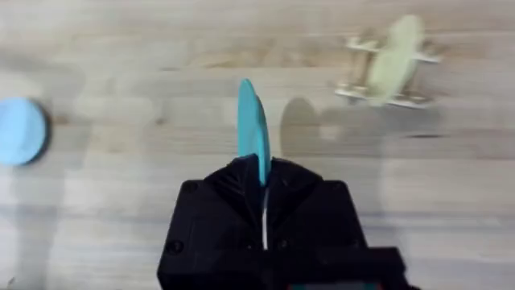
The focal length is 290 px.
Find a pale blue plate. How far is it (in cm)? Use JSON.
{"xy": [20, 130], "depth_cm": 50.6}
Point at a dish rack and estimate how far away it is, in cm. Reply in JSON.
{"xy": [390, 64], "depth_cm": 36.7}
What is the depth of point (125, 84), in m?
0.486
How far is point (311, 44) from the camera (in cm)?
44.6
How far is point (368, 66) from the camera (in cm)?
43.3
